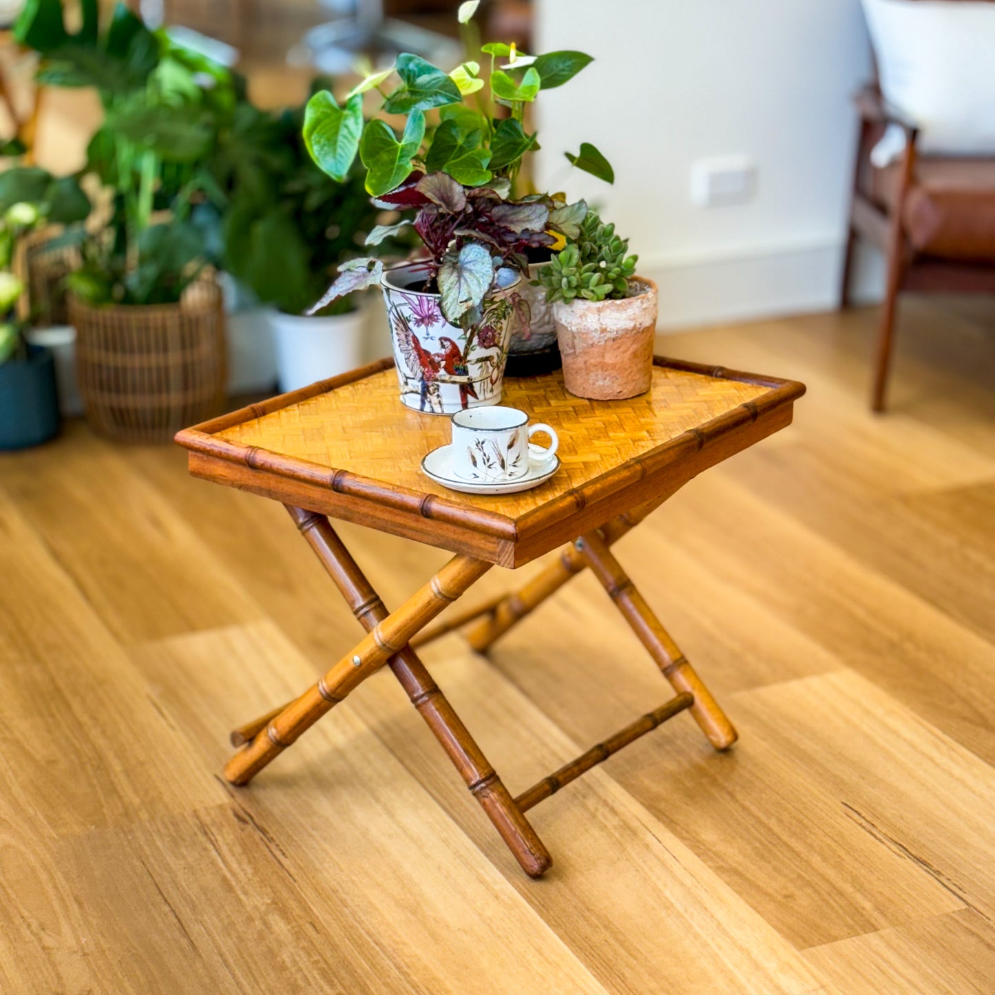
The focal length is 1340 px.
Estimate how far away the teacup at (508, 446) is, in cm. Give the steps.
Edge pixels: (451, 444), (558, 444)
Real size ≈ 11.6 cm
Apparent size = 558 - 451 = 107 px
Distance from the camera = focal length * real size / apparent size = 1340 * 11.6 / 107 = 145.3 cm
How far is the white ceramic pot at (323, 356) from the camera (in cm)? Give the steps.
Edge pixels: (268, 318), (365, 318)
Real size ≈ 21.7 cm
Apparent size = 365 - 268 = 97 px
Distance from the camera = focal length * real size / apparent size = 1340 * 21.7 / 97 = 299.8 cm
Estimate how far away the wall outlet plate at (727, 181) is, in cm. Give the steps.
Edge pixels: (689, 181), (757, 181)
Real size ≈ 17.7 cm
Apparent size = 757 - 689 = 68 px
Distance from the camera = focal length * real size / apparent size = 1340 * 17.7 / 68 = 348.8 cm
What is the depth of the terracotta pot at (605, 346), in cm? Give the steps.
Edge pixels: (632, 278), (631, 397)
Real size ≈ 14.9 cm
Apparent size = sqrt((632 - 631)^2 + (397 - 278)^2) = 119 px
Distance from the camera = focal length * real size / apparent size = 1340 * 14.9 / 119 = 167.8 cm
